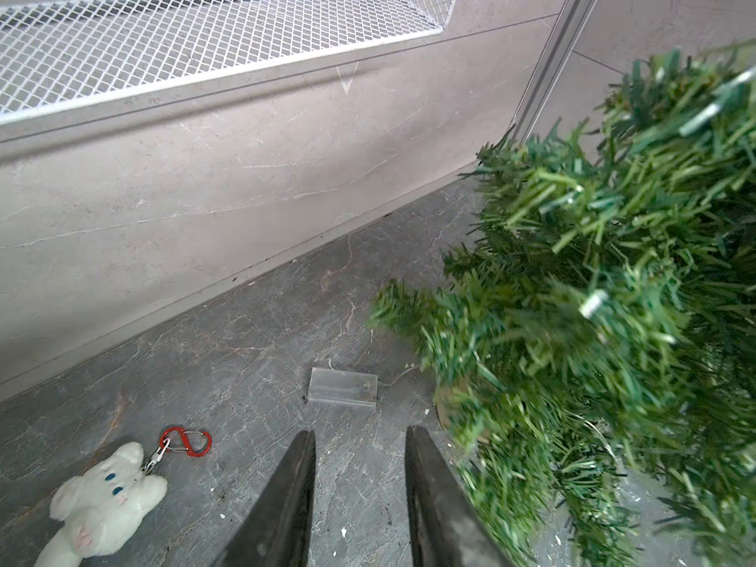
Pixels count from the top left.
**Question:** Horizontally speaking, is the battery box @ (342, 392) right of the tool tip? (Y/N)
**Answer:** N

**Question:** Advance the TCP 400 millimetres along its approach direction: would it remain short of the battery box @ (342, 392)? (Y/N)
**Answer:** N

